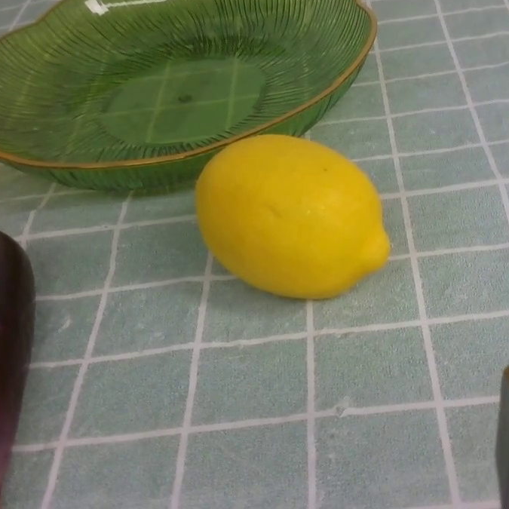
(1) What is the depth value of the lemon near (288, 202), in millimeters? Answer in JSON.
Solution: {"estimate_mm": 262}
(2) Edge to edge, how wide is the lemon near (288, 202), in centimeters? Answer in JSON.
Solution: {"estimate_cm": 7.6}
